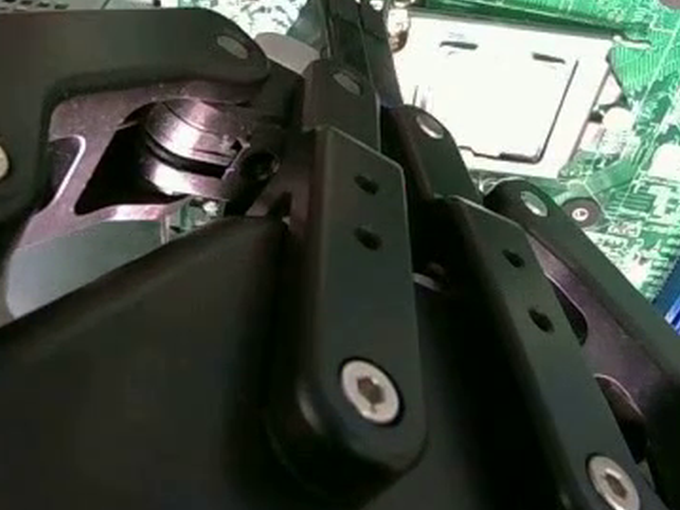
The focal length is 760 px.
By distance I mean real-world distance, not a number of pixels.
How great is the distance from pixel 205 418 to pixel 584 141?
6.81 inches

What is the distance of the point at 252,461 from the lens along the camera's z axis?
2.66 inches

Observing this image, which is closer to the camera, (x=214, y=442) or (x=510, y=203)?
(x=214, y=442)

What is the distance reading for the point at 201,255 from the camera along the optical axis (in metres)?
0.08

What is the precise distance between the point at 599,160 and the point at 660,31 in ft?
0.14

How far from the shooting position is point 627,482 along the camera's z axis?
80mm

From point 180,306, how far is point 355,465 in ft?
0.08

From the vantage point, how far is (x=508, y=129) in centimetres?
20.9

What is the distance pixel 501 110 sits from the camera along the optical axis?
0.671ft

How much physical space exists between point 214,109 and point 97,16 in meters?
0.02

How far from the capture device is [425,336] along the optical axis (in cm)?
9.5

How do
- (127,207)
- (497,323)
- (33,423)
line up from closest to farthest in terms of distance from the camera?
(33,423) → (497,323) → (127,207)

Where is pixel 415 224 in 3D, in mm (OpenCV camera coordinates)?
(12, -5, 118)

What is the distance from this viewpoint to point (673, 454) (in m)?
0.10

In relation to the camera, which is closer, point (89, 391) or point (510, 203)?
point (89, 391)

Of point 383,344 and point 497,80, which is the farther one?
point 497,80

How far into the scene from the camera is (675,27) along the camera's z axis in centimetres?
18.8

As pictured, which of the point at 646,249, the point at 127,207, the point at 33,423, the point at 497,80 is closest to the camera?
the point at 33,423

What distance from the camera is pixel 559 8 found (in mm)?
187

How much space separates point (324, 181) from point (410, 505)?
4.0 centimetres

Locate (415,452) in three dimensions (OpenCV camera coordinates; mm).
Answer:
(7, 17, 70)

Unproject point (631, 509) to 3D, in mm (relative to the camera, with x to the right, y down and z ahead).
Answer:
(28, 24, 77)

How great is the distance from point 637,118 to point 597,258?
9.6 centimetres
